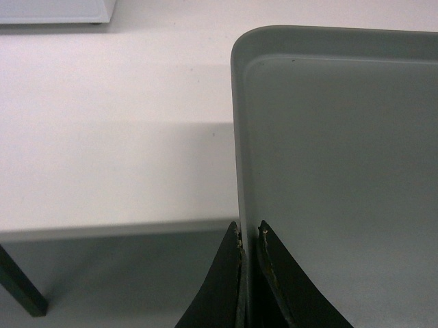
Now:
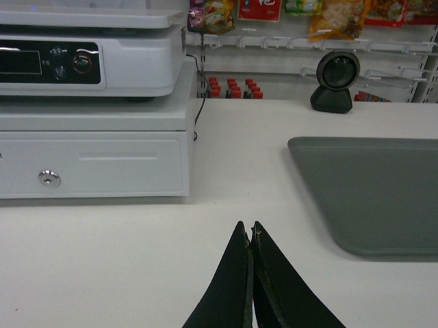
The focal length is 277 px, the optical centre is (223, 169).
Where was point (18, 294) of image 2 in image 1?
out of view
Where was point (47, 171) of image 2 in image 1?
out of view
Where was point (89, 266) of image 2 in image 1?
[13, 77]
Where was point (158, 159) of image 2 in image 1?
out of view
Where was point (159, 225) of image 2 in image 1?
[76, 49]
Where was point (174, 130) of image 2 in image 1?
out of view
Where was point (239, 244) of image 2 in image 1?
on the gripper
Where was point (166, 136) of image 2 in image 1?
out of view
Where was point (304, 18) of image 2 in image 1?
out of view
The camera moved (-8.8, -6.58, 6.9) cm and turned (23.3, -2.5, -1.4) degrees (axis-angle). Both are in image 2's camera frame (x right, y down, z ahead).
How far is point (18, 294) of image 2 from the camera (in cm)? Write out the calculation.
Match in image 1: out of view, so can't triangulate
Depth ≈ 22.3 cm
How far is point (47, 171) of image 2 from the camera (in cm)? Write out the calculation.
Match in image 1: out of view, so can't triangulate
Depth ≈ 28.9 cm
